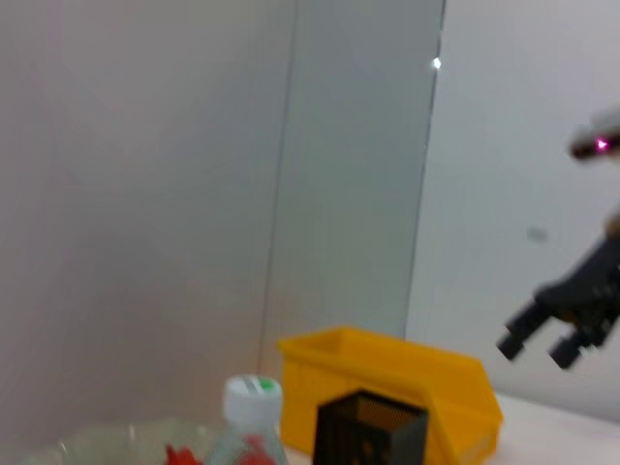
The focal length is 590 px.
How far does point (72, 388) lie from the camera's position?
20.00 inches

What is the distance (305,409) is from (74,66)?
1.345 feet

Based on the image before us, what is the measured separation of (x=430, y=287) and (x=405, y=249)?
0.082 meters

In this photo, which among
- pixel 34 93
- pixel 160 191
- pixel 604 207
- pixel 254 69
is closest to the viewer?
pixel 34 93

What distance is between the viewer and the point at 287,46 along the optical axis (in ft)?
2.243

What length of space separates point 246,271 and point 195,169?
144 millimetres

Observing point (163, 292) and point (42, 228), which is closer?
point (42, 228)

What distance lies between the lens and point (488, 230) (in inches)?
38.45

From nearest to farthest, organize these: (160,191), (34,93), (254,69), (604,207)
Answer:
(34,93) < (160,191) < (254,69) < (604,207)

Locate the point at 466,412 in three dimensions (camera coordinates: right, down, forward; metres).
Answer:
(0.181, 0.197, 0.661)

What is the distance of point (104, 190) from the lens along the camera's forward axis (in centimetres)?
50.6

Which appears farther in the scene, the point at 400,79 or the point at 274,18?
the point at 400,79

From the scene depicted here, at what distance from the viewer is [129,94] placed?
514 mm

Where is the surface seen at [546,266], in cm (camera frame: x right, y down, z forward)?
(38.1, 5.0, 93.2)

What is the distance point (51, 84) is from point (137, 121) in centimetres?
8.3

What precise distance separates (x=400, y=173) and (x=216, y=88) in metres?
0.444

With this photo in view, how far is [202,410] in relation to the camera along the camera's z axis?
0.647 m

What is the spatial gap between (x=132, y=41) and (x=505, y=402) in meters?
0.725

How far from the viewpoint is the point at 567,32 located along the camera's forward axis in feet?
2.999

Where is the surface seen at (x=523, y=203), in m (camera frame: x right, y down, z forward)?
(0.351, -0.050, 0.948)

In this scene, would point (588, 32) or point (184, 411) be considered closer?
point (184, 411)

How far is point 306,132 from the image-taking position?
734 mm

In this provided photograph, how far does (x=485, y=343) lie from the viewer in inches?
38.70
